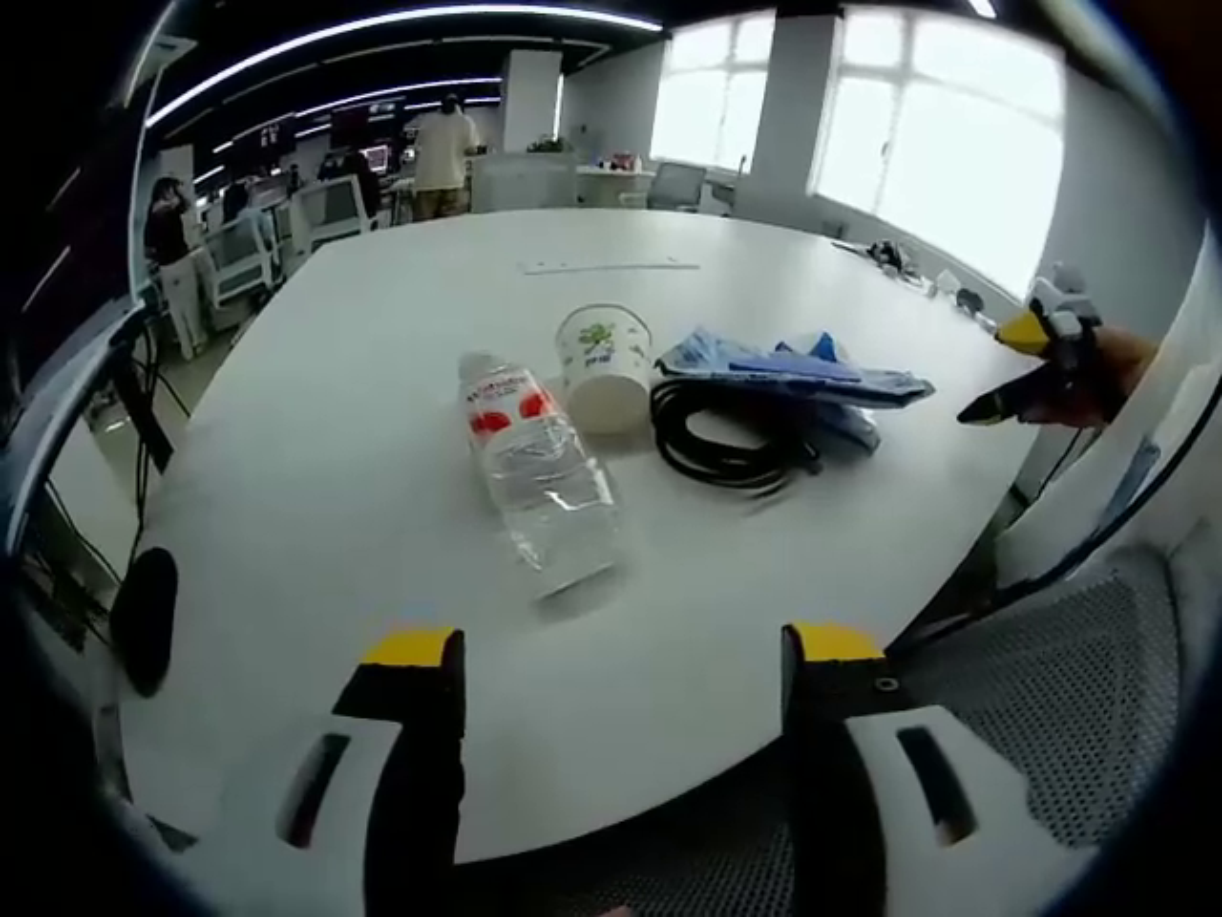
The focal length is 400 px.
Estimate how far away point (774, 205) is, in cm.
262.5
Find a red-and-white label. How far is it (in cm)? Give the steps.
Position in the image: (508, 405)
Opposite edges: (468, 417), (540, 386)
Size in pixels = sqrt((540 - 468)^2 + (417 - 386)^2) = 78 px
Real size ≈ 4.3 cm
Depth = focal length * real size / size in pixels = 400 * 4.3 / 78 = 22.1 cm
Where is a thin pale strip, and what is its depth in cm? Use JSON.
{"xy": [610, 266], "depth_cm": 57.1}
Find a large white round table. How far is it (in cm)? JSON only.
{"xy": [382, 325], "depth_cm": 38.1}
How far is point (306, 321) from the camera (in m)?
0.393
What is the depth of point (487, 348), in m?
0.353
